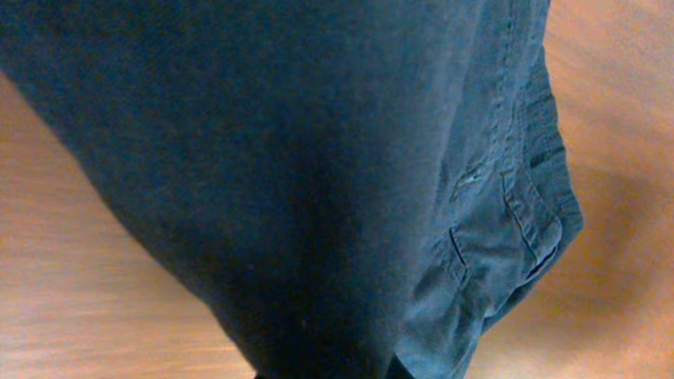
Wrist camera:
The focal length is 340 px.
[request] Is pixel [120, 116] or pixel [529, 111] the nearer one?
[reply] Pixel [120, 116]
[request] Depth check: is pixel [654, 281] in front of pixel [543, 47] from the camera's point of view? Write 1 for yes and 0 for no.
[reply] 0
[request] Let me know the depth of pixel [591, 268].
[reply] 29.4 cm
